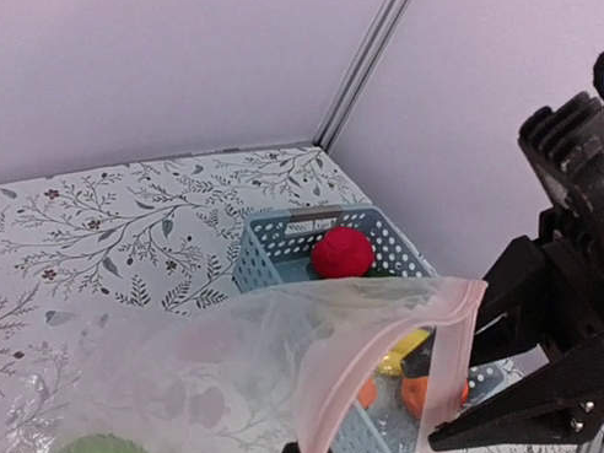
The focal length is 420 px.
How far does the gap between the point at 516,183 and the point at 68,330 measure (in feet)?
2.060

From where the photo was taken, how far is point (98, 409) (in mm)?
302

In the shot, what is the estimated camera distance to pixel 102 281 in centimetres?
40.4

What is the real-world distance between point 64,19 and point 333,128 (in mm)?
550

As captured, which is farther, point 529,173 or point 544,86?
point 529,173

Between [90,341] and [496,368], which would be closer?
[90,341]

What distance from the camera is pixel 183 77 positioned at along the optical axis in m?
0.533

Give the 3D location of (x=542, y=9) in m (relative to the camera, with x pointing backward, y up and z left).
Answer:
(-0.499, 0.329, -0.356)

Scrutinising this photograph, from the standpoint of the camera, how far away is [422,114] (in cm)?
68.5

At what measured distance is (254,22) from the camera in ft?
1.764

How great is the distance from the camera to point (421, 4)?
63.9 cm

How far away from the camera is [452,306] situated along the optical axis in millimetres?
142

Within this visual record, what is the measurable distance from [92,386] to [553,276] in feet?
1.167

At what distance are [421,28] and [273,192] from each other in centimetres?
38.3

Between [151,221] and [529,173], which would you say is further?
[529,173]

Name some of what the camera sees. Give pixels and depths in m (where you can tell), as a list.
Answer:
- bag (199,387)
- zipper (447,350): 0.151 m

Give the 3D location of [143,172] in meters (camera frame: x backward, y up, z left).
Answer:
(-0.550, 0.076, 0.220)

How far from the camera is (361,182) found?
31.84 inches
